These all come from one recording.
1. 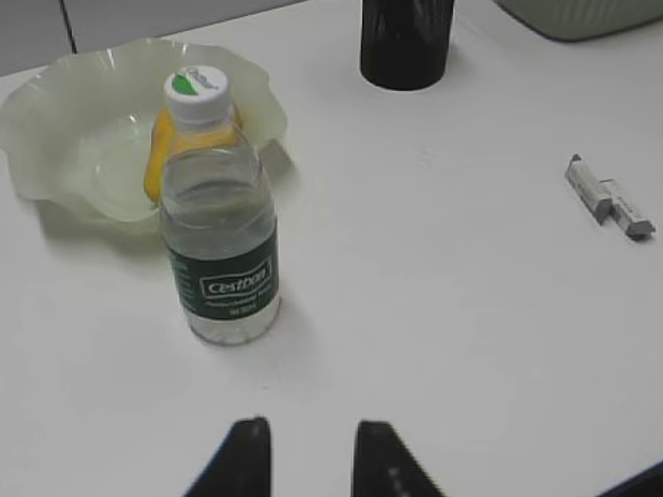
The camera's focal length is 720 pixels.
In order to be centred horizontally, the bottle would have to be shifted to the right.
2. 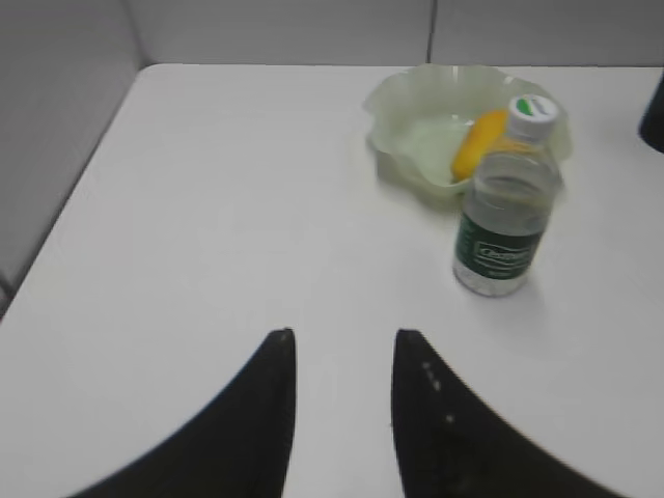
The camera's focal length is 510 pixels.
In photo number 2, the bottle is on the right.
